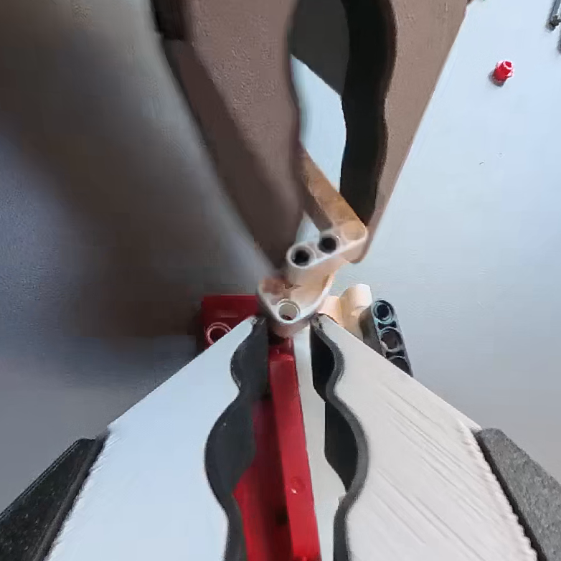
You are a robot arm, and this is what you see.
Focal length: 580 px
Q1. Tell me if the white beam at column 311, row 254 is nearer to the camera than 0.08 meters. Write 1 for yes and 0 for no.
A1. 0

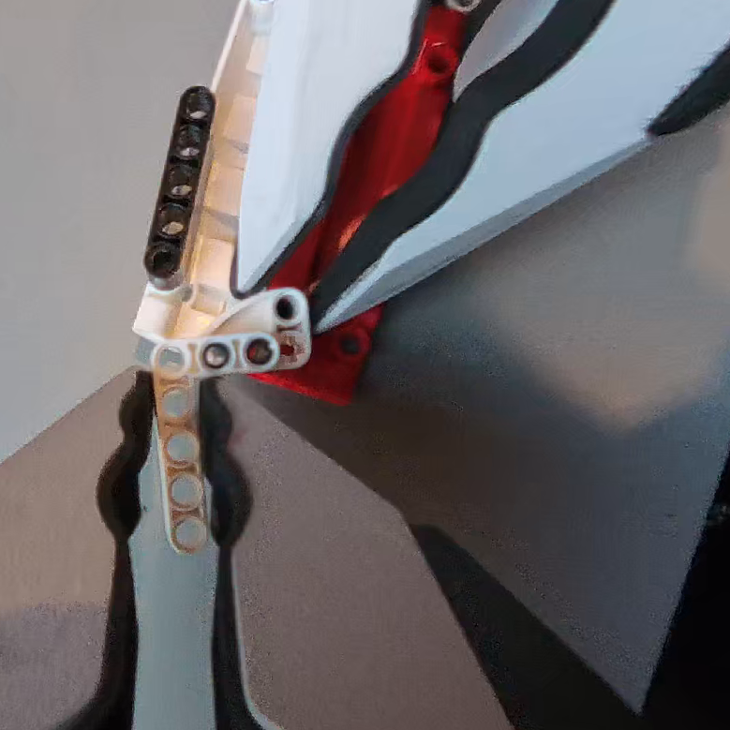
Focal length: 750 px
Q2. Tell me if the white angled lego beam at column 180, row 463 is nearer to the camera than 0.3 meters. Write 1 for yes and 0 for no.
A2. 1

